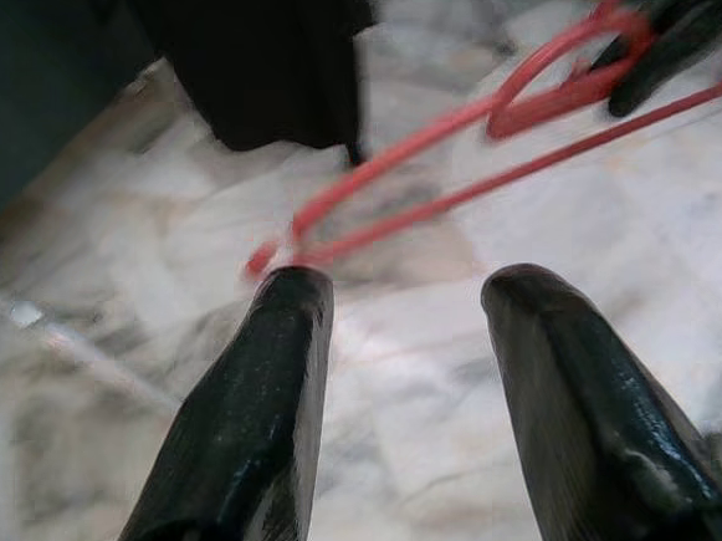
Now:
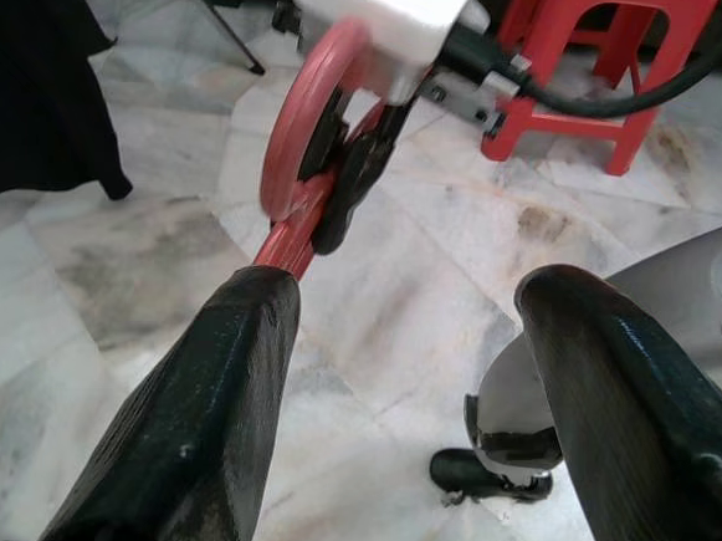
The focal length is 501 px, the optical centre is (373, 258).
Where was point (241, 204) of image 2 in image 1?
[467, 181]
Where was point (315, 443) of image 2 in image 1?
[495, 434]
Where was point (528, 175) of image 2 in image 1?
out of view
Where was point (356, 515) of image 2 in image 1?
[523, 523]
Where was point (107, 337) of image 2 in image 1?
hidden
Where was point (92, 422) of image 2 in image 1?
hidden
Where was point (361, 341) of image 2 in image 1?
hidden
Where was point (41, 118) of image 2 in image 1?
[311, 78]
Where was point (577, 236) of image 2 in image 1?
out of view
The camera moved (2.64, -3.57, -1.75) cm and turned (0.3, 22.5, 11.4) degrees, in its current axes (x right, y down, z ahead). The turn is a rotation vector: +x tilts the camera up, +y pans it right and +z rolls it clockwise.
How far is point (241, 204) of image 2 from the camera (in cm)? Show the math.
In image 1: (467, 181)
Lens distortion: small
Without the rotation = (467, 181) rotated by (-0.3, -22.5, -11.4) degrees = (252, 186)
Disparity in y = 186 - 204 = -18 px
Pixels from centre = 186 - 258 = -72 px
Depth = (focal length * move down - pixels from centre * move ahead) / disparity = (501 * (-3.57) - (-72) * (-1.75)) / (-18) = (-1788.57 - 126) / (-18) = -1914.57 / (-18) = 106.4 cm
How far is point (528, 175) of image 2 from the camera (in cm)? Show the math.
In image 1: out of view, so can't triangulate
Depth by eye ≈ 111.7 cm
